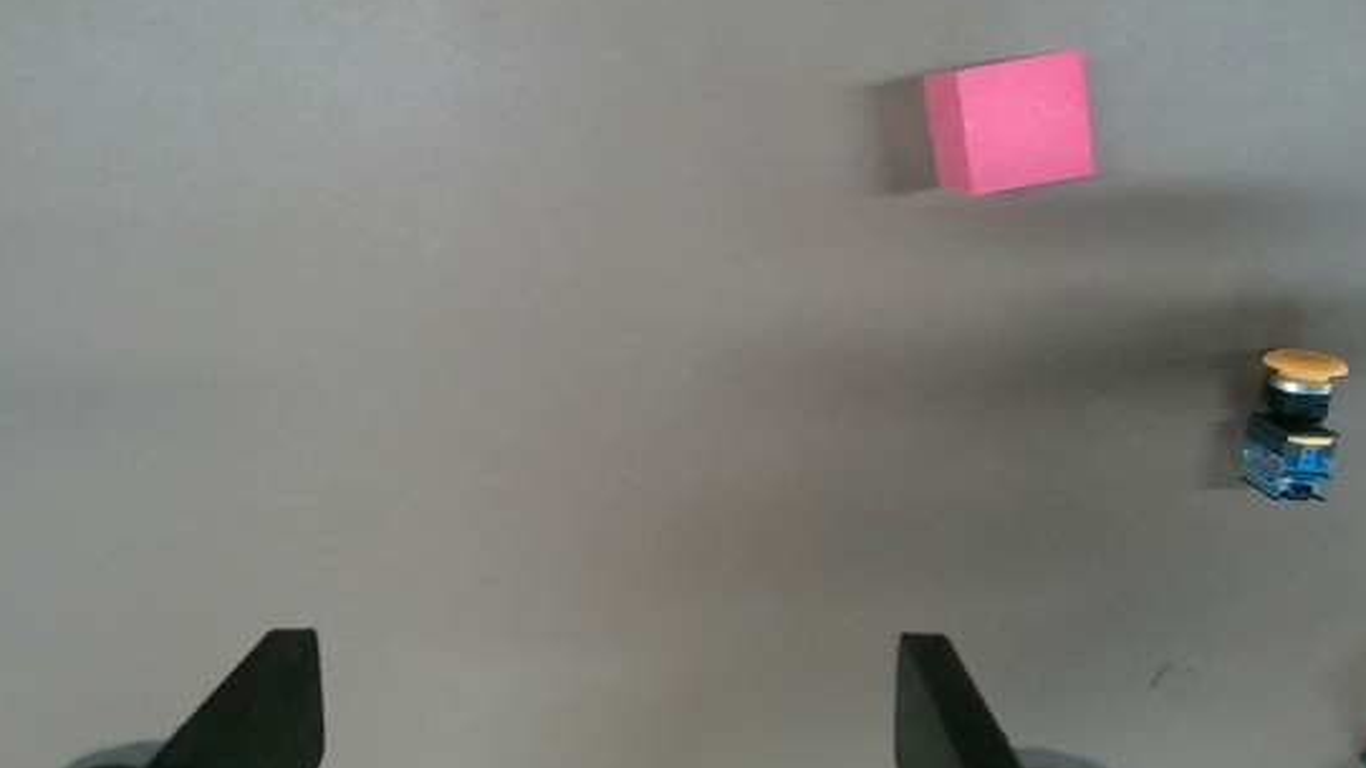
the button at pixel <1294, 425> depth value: 52.4 centimetres
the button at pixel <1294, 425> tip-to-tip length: 8.0 centimetres
